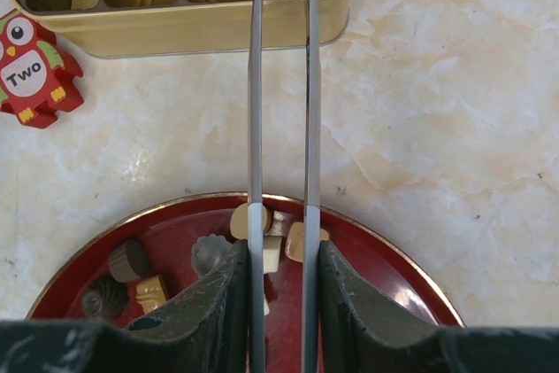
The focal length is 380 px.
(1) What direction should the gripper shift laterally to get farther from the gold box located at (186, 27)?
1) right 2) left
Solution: 1)
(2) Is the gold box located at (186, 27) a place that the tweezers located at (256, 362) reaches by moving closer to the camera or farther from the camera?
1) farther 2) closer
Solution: 1)
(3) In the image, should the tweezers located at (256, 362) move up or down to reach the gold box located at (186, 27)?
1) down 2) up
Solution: 2)
